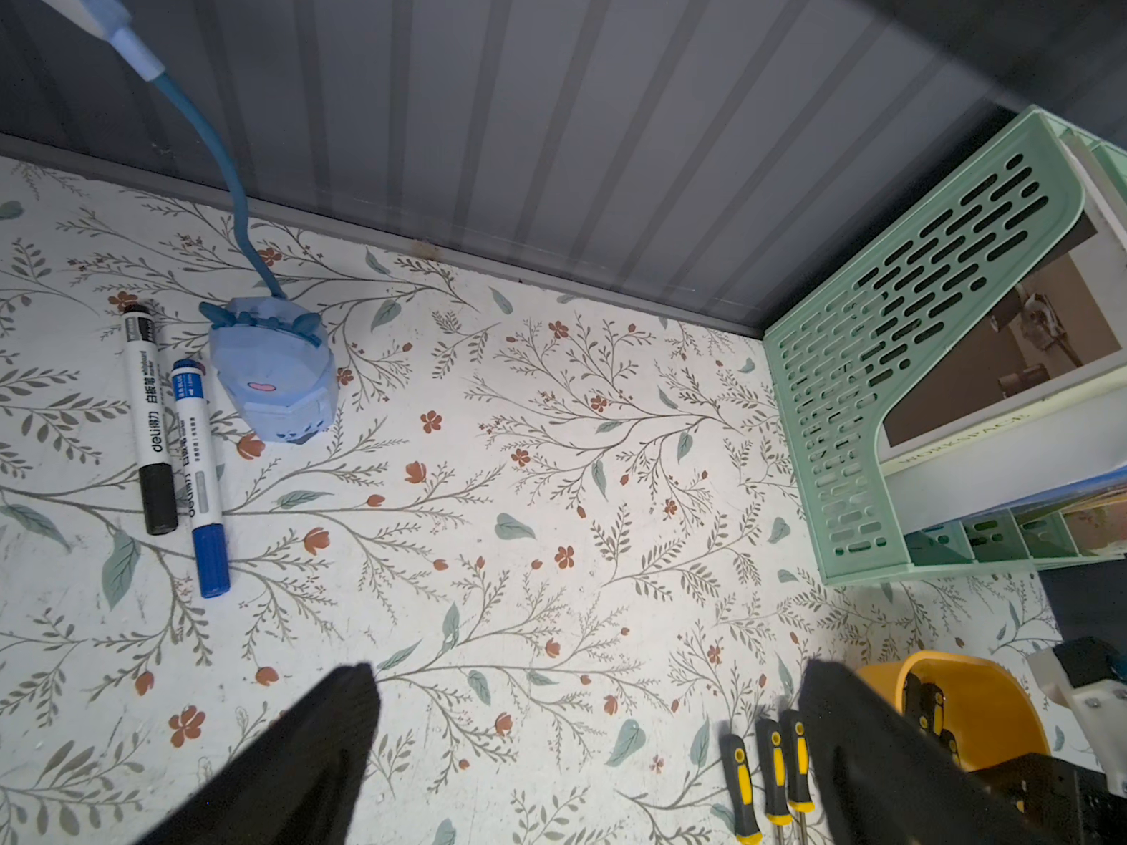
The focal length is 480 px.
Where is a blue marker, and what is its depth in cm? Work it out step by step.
Position in the image: (198, 458)
Edges: (184, 360), (217, 595)
Size in the image = √((217 − 184)² + (595 − 360)²) = 237 px
Actual size ≈ 14.0 cm
Depth = focal length × actual size / size in the image = 480 × 14.0 / 237 = 28.4 cm
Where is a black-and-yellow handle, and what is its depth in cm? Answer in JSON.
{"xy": [733, 747], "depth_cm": 34.6}
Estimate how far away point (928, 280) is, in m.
0.373
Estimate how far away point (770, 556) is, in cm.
43.4
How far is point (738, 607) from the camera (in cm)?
40.2
